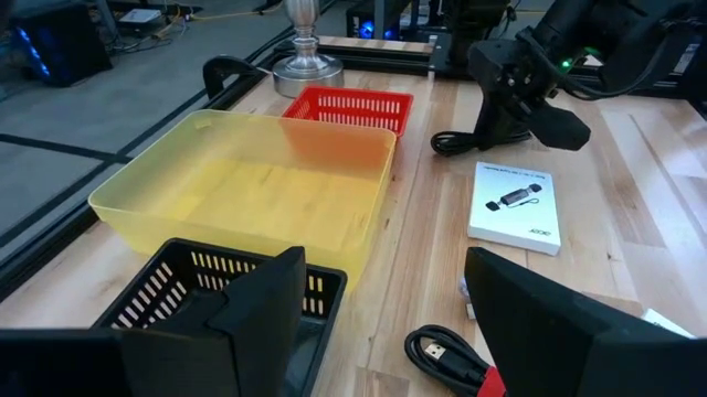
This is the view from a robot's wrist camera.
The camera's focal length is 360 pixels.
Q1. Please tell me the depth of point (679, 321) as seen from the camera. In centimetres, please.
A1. approx. 28.8 cm

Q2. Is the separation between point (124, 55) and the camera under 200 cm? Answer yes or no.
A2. no

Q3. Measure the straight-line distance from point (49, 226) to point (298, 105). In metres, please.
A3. approx. 0.307 m

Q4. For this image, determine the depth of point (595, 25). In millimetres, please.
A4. approx. 315 mm

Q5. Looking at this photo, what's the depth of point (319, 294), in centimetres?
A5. approx. 27.9 cm

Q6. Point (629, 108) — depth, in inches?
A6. approx. 22.1 in

